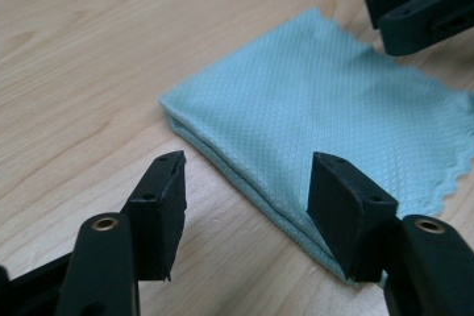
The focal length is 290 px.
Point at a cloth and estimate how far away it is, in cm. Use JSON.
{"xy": [306, 94], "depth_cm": 15.6}
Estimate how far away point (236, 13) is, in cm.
19.4
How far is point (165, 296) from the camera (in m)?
0.10
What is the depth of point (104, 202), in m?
0.12
